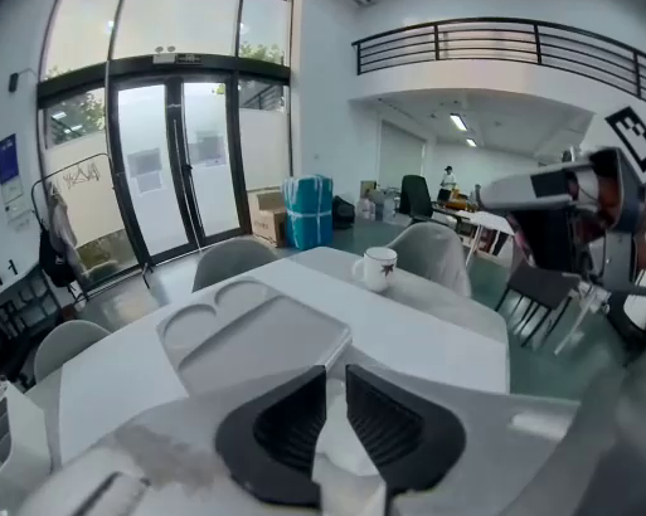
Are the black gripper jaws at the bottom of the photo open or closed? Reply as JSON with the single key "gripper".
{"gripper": "open"}
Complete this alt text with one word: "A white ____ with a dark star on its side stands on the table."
mug
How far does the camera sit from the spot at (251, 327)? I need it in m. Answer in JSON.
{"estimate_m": 0.24}
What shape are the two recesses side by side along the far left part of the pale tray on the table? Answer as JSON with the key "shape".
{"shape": "round"}
